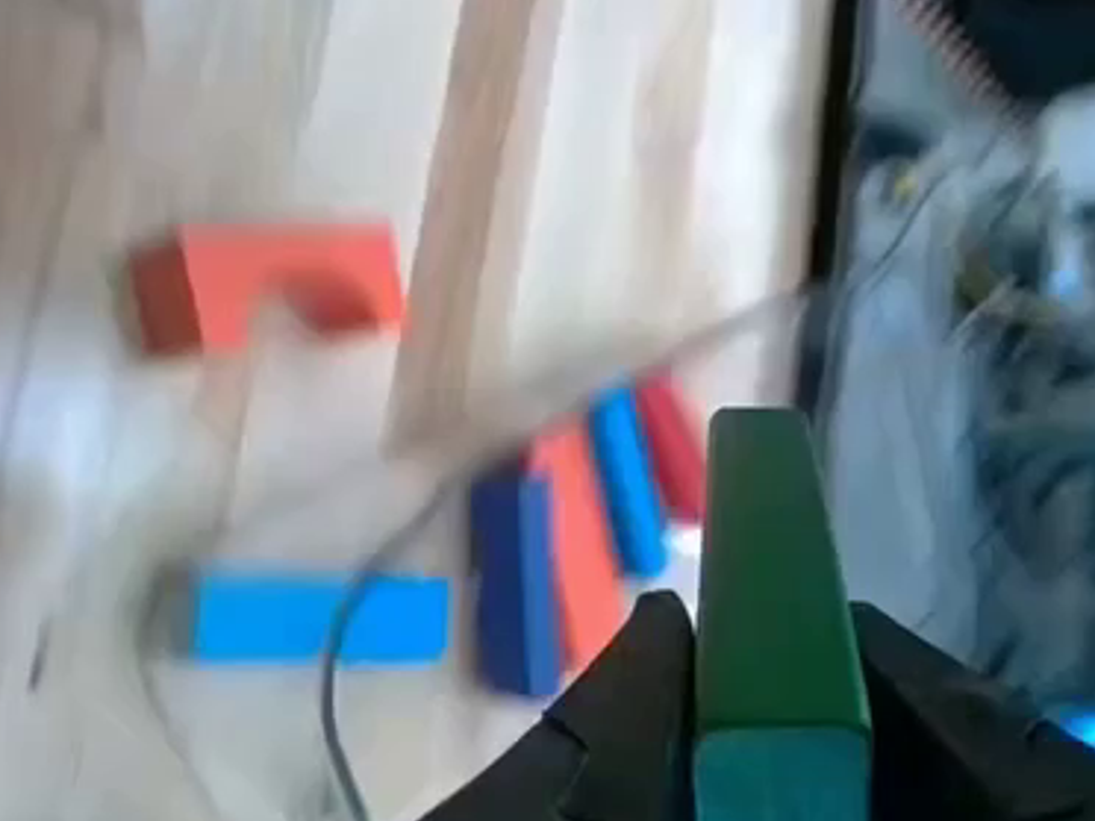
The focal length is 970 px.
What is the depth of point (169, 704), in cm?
24.7
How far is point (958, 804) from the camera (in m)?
0.072
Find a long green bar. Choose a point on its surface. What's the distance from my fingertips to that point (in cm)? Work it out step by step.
Where the fingertips would meet: at (769, 639), depth ≈ 10.9 cm
Long green bar: at (781, 751), depth ≈ 7.9 cm
Ahead = object depth - fingertip depth = 7.9 - 10.9 = -3.0 cm
Right of the fingertips ≈ -0.2 cm
Down from the fingertips ≈ 0.4 cm
Distance = √(ahead² + right² + down²) = √((-3.0)² + (-0.2)² + 0.4²) = 3.0 cm
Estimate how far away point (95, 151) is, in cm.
23.6
